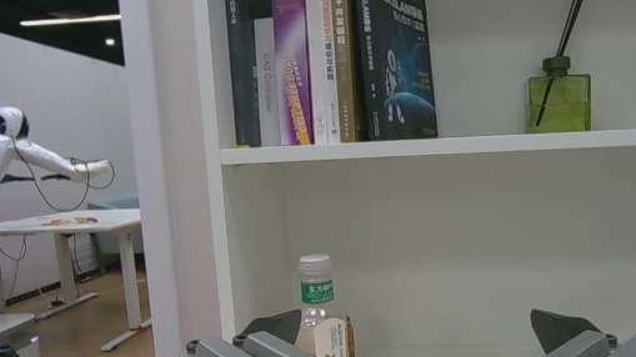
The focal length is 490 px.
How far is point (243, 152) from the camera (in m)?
0.586
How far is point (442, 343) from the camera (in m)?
0.840
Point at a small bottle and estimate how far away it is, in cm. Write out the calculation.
Position in the image: (569, 106)
Endpoints: (529, 94), (590, 94)
Apparent span = 590 - 529 = 61 px
True span ≈ 9.1 cm
Depth = focal length × true span / apparent span = 490 × 9.1 / 61 = 73.1 cm
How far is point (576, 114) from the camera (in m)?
0.746
